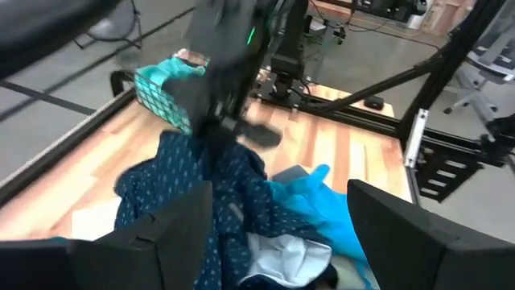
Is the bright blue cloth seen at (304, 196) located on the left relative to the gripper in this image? no
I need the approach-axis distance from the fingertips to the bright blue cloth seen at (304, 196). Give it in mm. Close to 311mm.
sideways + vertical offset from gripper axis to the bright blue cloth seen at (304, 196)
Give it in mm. Move 69mm right and 184mm down.
